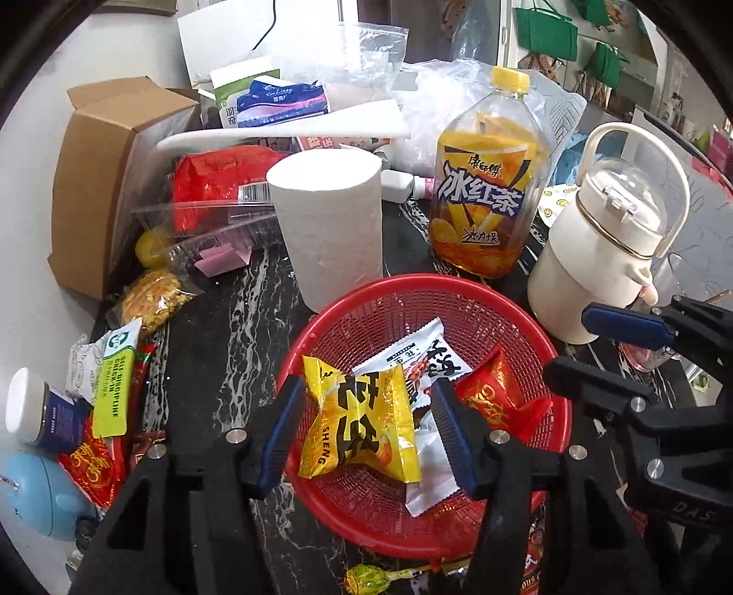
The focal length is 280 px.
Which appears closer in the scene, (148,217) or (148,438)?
(148,438)

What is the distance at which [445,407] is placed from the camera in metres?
0.09

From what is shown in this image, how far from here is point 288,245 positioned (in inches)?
7.77

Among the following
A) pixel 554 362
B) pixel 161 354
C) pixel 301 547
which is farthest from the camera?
pixel 161 354

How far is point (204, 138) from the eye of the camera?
21.1 centimetres

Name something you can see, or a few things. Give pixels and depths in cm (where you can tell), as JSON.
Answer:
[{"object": "lollipop", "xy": [366, 578]}, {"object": "green-labelled sachet", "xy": [114, 380]}, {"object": "yellow packet", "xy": [361, 425], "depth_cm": 13.3}, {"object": "clear plastic tray", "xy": [206, 224]}, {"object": "cream jug", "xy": [596, 255], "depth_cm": 14.3}, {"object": "red basket", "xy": [458, 293], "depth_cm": 19.5}]

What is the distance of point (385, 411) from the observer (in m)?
0.15

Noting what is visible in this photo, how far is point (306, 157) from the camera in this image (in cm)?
17.2

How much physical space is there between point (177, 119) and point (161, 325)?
0.27 meters

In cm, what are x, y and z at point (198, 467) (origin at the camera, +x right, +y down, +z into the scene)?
(-4.8, 4.6, 6.1)

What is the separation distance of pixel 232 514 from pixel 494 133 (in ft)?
0.79

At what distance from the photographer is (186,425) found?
19.0 cm

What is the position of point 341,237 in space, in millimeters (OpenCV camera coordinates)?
(-15, -46, 173)

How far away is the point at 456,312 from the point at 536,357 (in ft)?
0.22

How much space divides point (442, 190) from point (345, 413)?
7.56 inches

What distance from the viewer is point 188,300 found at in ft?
0.88

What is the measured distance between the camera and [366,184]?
151 millimetres

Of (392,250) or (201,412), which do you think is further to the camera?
(392,250)
